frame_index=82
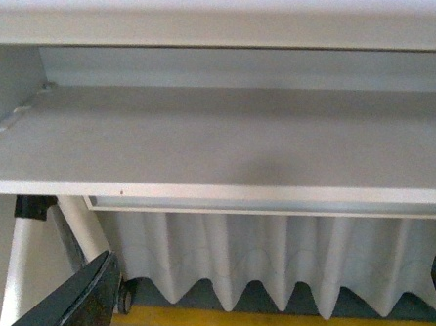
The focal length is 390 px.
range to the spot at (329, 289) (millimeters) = 796
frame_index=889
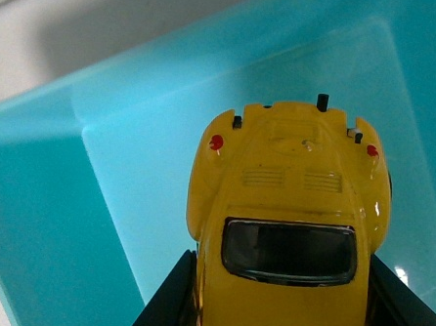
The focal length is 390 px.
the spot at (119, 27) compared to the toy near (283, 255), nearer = toy near (283, 255)
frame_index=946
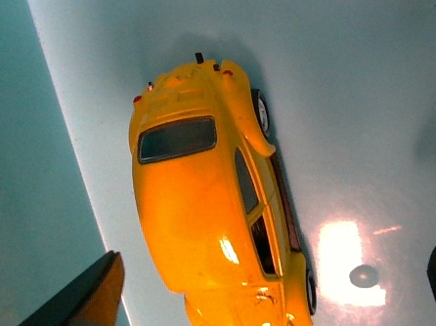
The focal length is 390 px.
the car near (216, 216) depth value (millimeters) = 107
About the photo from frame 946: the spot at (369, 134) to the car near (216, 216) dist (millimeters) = 62
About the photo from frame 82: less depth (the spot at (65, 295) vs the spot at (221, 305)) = spot at (65, 295)
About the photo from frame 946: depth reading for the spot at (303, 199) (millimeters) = 144
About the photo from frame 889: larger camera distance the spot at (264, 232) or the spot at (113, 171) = spot at (113, 171)
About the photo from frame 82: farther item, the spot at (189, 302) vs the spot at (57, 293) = spot at (189, 302)
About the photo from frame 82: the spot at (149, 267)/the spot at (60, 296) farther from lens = spot at (149, 267)
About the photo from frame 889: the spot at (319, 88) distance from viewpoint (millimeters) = 245
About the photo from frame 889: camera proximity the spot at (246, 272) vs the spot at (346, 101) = spot at (246, 272)
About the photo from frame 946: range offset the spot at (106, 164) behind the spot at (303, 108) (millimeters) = 27
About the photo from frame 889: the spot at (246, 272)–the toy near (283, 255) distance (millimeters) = 8
